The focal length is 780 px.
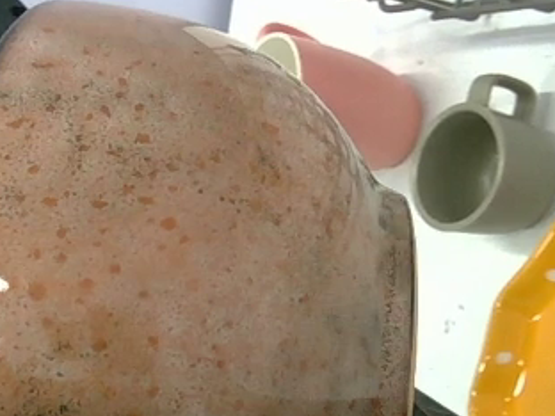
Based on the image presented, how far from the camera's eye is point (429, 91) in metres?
0.522

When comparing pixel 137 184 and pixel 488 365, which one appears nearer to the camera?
pixel 137 184

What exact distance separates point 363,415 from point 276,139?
4.1 cm

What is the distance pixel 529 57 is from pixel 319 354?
38.9 centimetres

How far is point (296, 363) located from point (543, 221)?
1.169 ft

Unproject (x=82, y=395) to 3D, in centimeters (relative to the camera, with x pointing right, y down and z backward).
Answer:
(-2.4, 2.3, -9.0)

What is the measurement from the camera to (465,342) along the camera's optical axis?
1.526 feet

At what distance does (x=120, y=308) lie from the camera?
0.306 feet

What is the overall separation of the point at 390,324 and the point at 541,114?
0.356m

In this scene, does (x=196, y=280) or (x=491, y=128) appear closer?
(x=196, y=280)

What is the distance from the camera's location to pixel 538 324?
14.50 inches

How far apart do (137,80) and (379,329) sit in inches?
1.95

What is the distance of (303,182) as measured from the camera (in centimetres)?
11.0

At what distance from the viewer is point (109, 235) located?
9.6cm

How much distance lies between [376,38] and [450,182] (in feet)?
0.550

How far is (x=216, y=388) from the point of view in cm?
9.5

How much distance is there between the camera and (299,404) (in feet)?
0.331

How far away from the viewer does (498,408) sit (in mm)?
373

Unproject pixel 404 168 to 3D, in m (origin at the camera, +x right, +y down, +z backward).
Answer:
(0.083, -0.025, -0.531)

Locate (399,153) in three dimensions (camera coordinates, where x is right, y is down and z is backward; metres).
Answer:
(0.079, -0.034, -0.523)

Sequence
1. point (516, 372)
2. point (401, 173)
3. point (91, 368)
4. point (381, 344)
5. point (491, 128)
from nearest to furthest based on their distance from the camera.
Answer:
point (91, 368)
point (381, 344)
point (516, 372)
point (491, 128)
point (401, 173)

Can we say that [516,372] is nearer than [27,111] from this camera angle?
No

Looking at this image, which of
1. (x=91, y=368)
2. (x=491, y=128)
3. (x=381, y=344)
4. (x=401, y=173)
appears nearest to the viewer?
(x=91, y=368)
